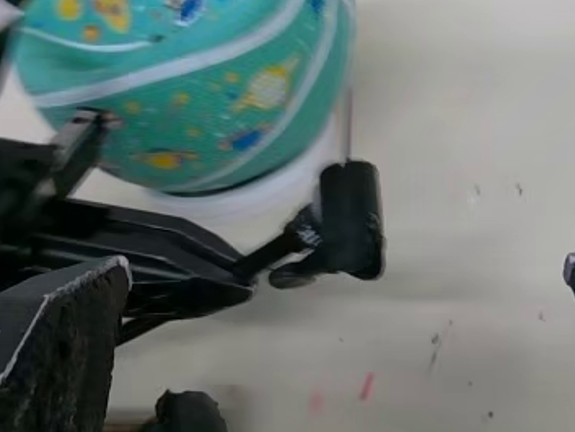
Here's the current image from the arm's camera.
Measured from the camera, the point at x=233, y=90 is 262 millimetres away.
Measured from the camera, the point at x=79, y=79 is 277 millimetres away.
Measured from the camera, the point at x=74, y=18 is 320 millimetres away.
